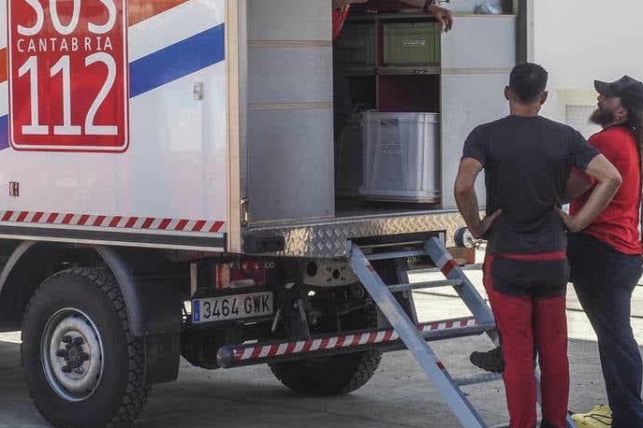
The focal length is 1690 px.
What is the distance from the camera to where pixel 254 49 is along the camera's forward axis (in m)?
8.08

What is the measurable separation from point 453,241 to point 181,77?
71.1 inches

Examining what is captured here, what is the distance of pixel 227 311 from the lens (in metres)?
8.44

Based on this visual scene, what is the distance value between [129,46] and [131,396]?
1743 mm

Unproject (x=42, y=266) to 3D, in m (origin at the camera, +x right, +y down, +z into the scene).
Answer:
(-1.50, 0.28, 9.06)

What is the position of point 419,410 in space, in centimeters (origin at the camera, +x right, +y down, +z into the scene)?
(54, 109, 930)

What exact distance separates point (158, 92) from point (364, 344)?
1651 mm

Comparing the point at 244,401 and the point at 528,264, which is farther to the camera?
the point at 244,401

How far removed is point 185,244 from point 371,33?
6.93 ft

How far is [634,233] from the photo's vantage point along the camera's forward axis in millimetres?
8068

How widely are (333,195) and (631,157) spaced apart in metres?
1.49

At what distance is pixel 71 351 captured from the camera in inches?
341

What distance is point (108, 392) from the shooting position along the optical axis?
27.7 feet

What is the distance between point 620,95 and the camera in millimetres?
8027

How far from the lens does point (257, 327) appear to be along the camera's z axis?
881cm

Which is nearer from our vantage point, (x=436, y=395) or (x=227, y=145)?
(x=227, y=145)

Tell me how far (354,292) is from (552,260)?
5.60ft

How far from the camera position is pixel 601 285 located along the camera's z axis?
317 inches

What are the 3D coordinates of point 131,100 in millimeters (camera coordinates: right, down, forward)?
(-921, -551, 8196)

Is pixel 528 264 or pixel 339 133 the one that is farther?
pixel 339 133

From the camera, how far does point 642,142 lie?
8.15 metres
